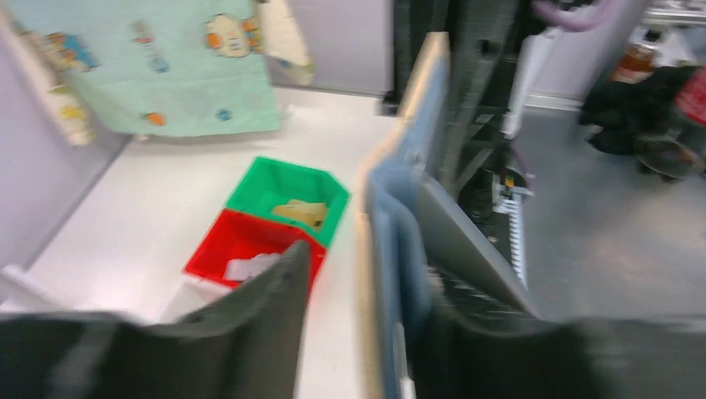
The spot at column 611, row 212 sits 0.661 m from the camera.
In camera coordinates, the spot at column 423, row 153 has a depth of 0.119 m.
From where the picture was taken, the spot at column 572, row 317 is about 0.549 m away.
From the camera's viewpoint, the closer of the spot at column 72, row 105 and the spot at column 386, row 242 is the spot at column 386, row 242.
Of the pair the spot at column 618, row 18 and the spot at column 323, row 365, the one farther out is the spot at column 618, row 18.
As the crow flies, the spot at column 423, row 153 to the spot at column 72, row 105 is 0.748 m.
